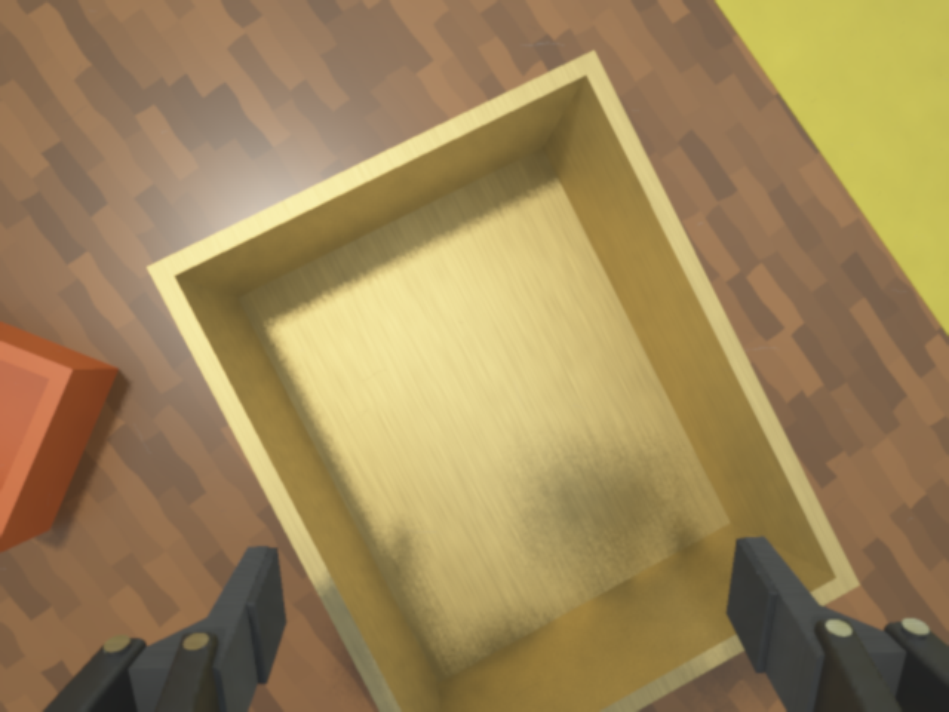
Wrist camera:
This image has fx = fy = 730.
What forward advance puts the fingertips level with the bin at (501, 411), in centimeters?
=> Around 15.1 cm forward.
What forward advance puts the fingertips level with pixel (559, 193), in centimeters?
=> Around 18.8 cm forward.
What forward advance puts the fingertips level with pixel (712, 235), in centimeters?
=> Around 18.9 cm forward.
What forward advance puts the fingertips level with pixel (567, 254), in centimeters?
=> Around 17.8 cm forward.
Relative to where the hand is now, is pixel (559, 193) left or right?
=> Right!
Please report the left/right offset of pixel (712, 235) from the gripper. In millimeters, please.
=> From here, 107 mm right.
